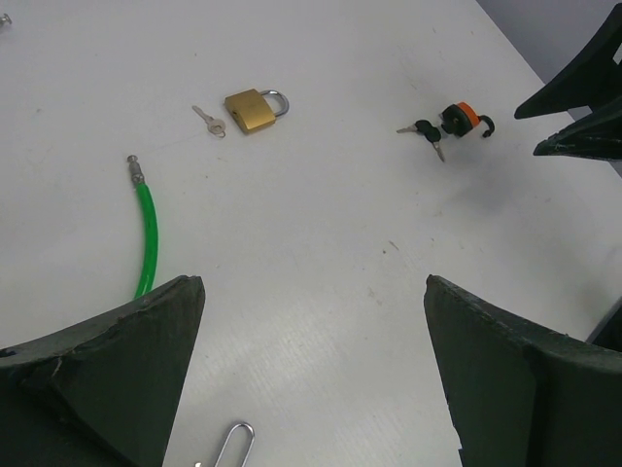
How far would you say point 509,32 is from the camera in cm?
72.0

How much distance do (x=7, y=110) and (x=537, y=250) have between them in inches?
24.92

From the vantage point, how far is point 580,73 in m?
0.377

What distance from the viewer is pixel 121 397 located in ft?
0.292

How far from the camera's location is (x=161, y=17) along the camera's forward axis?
0.456m

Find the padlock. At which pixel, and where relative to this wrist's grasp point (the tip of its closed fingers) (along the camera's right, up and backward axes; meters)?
[254, 110], offset (-0.065, 0.161, -0.278)

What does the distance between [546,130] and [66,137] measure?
68.5cm

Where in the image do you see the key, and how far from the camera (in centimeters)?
[207, 120], 42.1 centimeters

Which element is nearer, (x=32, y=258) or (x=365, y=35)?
(x=32, y=258)

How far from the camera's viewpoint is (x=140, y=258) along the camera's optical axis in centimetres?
34.5

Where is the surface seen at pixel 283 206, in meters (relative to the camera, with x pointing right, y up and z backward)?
(-0.030, 0.033, -0.413)

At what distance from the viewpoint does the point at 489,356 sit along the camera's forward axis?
0.093 meters

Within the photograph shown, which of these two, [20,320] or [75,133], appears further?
[75,133]

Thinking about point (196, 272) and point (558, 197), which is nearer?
point (196, 272)

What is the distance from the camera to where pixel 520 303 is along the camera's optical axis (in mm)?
472

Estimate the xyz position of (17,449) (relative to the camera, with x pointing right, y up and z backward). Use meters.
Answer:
(-0.049, -0.035, -0.063)

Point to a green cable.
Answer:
(147,233)

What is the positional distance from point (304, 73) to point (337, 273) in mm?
272

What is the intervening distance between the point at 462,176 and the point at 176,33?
408 millimetres

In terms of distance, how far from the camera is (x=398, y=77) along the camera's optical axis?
1.821ft
